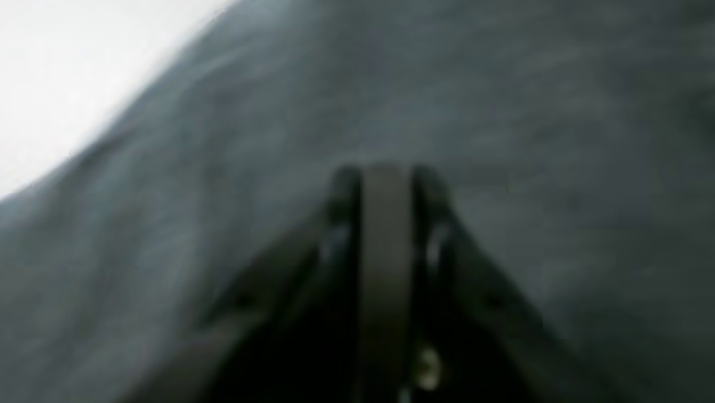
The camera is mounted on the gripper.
- What's the camera's distance to the surface at 140,115 (cm)?
- 19.7 centimeters, roughly.
- how far away is the surface at 123,363 from the camera in this shot
Give it in cm.
- 18.2 centimeters, roughly.
- What is the Euclidean distance between the surface at 140,115 and the surface at 587,119 (cm)?
- I'd say 13.9 centimeters.
